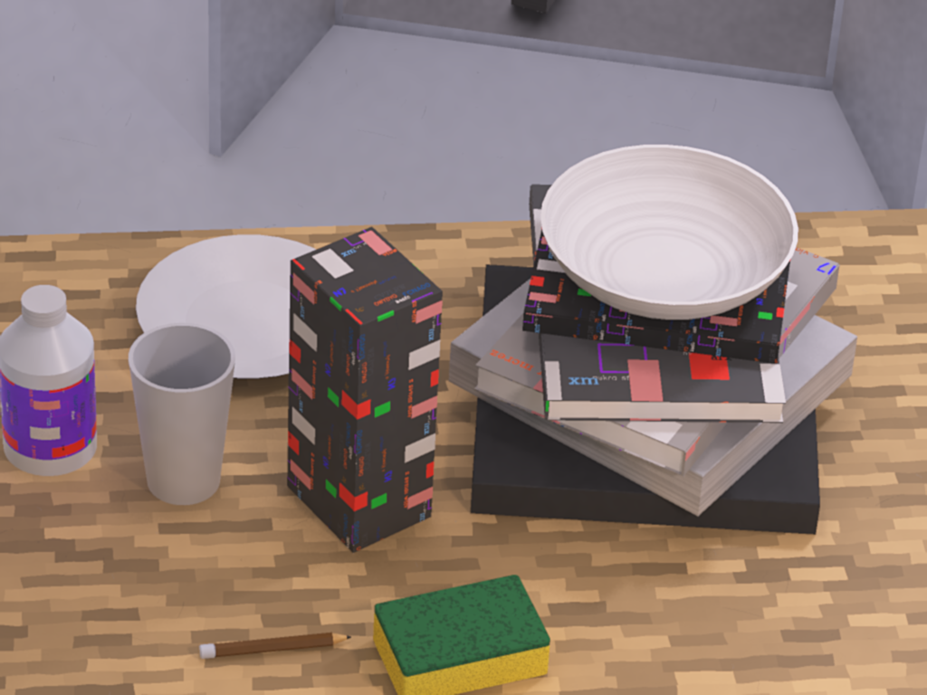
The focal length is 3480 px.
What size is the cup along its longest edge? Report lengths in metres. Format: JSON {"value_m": 0.13}
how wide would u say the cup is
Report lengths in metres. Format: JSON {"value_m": 0.06}
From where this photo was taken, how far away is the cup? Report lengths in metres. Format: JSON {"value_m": 2.32}
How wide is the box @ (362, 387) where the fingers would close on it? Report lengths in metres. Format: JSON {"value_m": 0.10}
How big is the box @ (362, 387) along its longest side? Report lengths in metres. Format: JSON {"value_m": 0.22}
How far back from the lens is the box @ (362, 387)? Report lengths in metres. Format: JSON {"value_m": 2.27}
